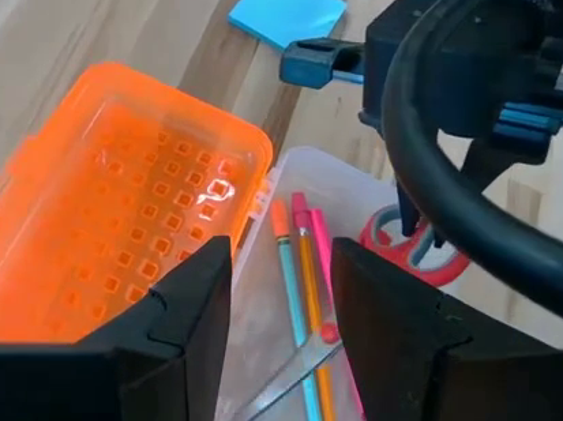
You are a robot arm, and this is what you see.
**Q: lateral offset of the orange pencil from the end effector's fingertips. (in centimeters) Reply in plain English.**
Close to 2.4 cm right.

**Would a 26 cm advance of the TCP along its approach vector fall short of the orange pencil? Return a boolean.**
false

